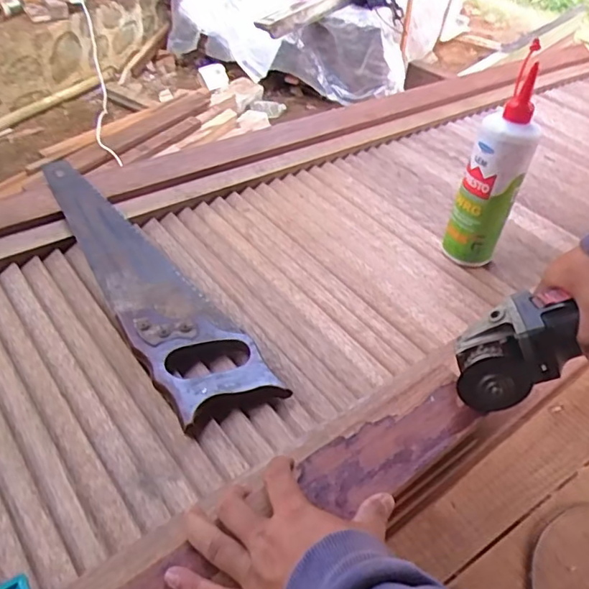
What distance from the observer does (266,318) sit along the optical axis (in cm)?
61.0

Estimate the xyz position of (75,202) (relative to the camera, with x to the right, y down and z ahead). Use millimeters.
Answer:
(-276, -117, 691)

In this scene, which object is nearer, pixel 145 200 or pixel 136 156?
pixel 145 200

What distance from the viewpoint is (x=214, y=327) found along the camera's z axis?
22.08 inches

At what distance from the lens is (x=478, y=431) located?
48.1cm

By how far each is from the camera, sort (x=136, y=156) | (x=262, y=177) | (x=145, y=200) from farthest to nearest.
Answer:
(x=136, y=156), (x=262, y=177), (x=145, y=200)

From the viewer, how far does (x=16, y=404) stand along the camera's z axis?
0.50m

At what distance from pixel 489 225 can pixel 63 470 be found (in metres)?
0.53

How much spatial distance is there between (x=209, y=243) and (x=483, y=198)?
337 mm

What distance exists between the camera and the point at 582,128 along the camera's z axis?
101.1cm

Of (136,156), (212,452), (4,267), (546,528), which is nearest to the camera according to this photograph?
(212,452)

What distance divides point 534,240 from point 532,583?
1.866 feet

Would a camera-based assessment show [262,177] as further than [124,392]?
Yes

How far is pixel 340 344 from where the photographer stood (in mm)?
590

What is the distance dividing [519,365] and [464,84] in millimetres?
773

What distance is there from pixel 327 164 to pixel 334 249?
204mm

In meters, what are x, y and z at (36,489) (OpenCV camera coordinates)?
(-0.210, 0.159, 0.445)

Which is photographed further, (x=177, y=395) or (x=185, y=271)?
(x=185, y=271)

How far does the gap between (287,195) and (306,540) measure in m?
0.54

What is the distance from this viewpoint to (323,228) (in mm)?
740

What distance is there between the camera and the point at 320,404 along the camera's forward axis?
53.0cm

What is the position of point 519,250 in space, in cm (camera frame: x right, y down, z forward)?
(30.2, -5.9, 73.5)

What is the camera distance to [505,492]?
1.00 meters
